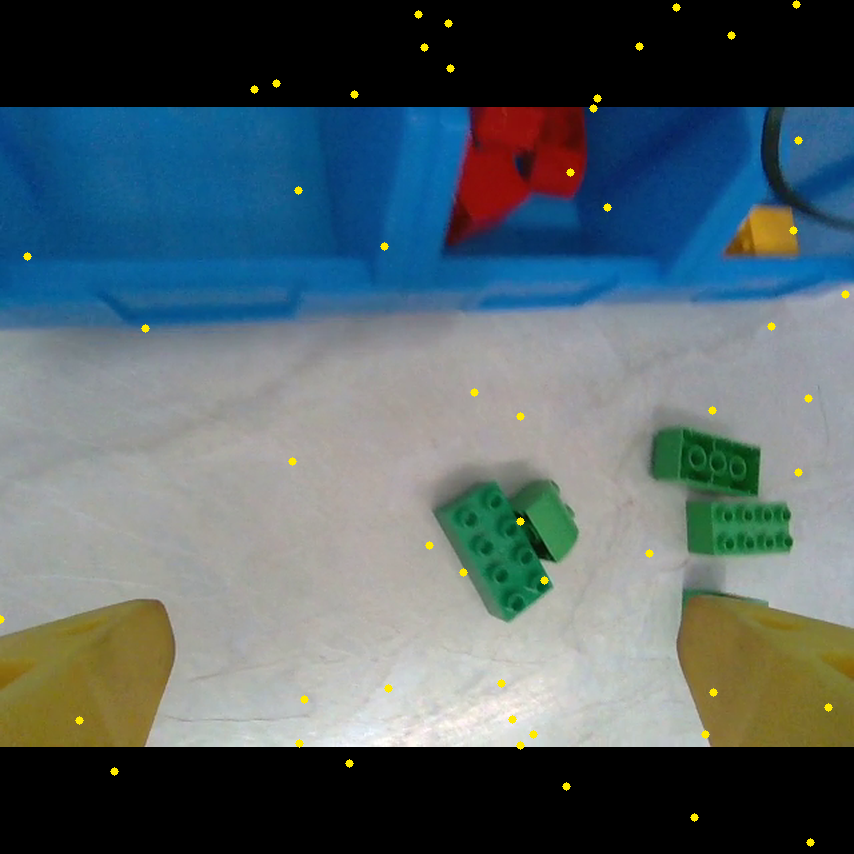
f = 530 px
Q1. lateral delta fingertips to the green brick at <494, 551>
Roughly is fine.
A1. 0.04 m right.

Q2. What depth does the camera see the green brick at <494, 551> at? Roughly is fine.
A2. 0.26 m.

